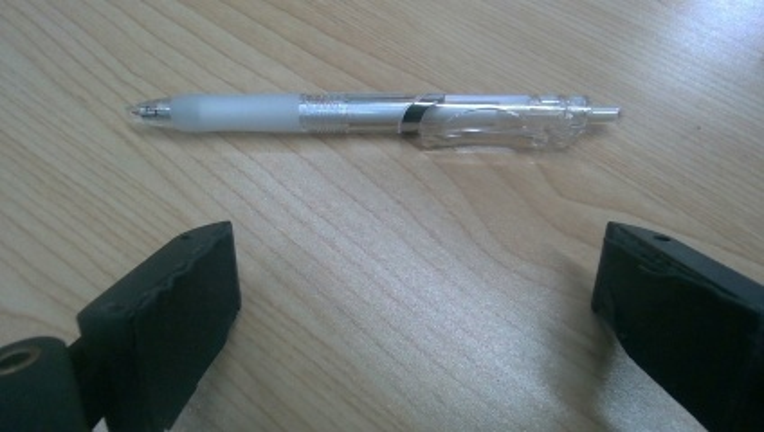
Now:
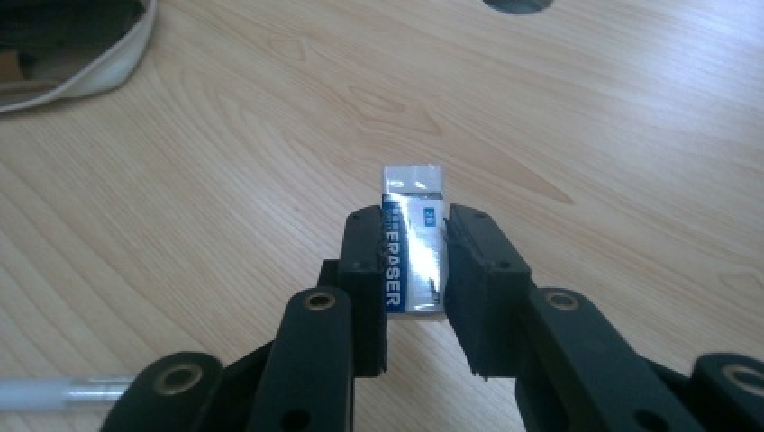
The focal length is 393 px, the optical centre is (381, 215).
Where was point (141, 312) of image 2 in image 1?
[349, 57]
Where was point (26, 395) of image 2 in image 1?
[249, 108]
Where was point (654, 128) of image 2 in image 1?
out of view
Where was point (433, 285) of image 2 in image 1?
out of view
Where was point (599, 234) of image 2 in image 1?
out of view
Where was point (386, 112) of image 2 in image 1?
out of view
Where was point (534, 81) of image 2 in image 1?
out of view
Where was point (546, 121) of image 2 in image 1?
out of view
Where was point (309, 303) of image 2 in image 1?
on the gripper
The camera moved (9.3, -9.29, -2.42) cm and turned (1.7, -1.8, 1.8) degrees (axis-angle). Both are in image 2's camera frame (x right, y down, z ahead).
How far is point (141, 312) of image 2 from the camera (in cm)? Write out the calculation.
Same point in image 1: (349, 57)
Lens distortion: small
Corrected for the turn = (349, 57) rotated by (-1.7, 1.8, -1.8) degrees = (357, 72)
Parallax in y = 72 - 312 = -240 px
Pixels from centre = 72 - 215 = -143 px
Depth = (focal length · move down - pixels from centre · move ahead) / parallax = (393 · (-9.29) - (-143) · (-2.42)) / (-240) = (-3650.97 - 346.06) / (-240) = -3997.03 / (-240) = 16.7 cm
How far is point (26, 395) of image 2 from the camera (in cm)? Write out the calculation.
Same point in image 1: (249, 108)
Lens distortion: small
Corrected for the turn = (249, 108) rotated by (-1.7, 1.8, -1.8) degrees = (260, 125)
Parallax in y = 125 - 395 = -270 px
Pixels from centre = 125 - 215 = -90 px
Depth = (focal length · move down - pixels from centre · move ahead) / parallax = (393 · (-9.29) - (-90) · (-2.42)) / (-270) = (-3650.97 - 217.8) / (-270) = -3868.77 / (-270) = 14.3 cm
